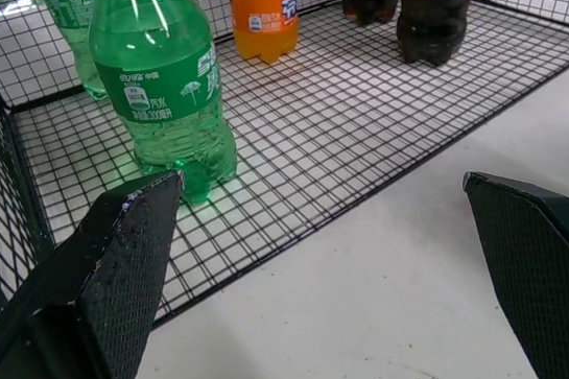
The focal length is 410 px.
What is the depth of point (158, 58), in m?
0.20
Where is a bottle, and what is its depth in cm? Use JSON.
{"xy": [152, 46], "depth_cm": 19.7}
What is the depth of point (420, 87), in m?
0.34
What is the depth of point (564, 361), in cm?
6.7
